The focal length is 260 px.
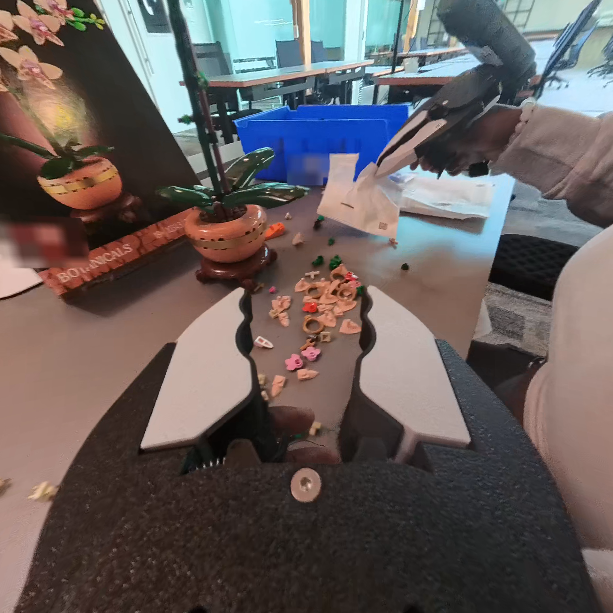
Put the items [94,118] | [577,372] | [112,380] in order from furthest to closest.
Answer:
[94,118]
[112,380]
[577,372]

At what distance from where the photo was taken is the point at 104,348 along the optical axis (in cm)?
23.4

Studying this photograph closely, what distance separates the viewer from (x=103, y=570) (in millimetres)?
40

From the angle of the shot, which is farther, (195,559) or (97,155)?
(97,155)

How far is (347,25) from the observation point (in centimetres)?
485.2

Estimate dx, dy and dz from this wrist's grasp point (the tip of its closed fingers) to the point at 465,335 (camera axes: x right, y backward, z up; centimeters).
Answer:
(13.9, -8.0, -3.4)

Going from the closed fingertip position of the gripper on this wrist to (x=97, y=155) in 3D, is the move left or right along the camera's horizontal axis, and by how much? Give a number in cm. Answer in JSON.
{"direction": "left", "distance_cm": 20.7}

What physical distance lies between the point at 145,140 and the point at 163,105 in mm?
5304

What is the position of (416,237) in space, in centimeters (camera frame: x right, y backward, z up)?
(14.8, -34.7, 9.3)

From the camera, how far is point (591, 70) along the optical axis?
14.898ft

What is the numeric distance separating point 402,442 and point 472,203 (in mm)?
456

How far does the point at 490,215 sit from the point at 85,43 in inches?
20.41

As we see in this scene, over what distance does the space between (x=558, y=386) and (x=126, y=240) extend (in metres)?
0.389

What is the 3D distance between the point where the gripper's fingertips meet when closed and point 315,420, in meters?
0.095

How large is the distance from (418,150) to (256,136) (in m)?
0.309

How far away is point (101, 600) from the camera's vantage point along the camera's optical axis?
38mm

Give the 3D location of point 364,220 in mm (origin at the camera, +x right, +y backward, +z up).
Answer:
(79, -347, 116)

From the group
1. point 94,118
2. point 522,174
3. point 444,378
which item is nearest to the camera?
point 444,378

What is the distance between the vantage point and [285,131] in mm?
448

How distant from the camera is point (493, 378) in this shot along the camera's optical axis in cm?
29.9

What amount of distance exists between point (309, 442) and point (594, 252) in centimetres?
24.4

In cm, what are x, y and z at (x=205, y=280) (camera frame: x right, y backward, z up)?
(-11.5, -29.2, 2.9)

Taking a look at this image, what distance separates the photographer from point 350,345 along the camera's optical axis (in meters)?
0.223

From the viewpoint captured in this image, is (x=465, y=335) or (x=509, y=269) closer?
(x=465, y=335)

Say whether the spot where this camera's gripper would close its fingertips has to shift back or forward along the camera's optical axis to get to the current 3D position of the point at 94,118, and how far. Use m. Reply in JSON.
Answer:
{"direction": "forward", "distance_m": 0.108}

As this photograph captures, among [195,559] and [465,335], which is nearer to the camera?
[195,559]

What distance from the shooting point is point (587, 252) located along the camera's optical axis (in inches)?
7.60
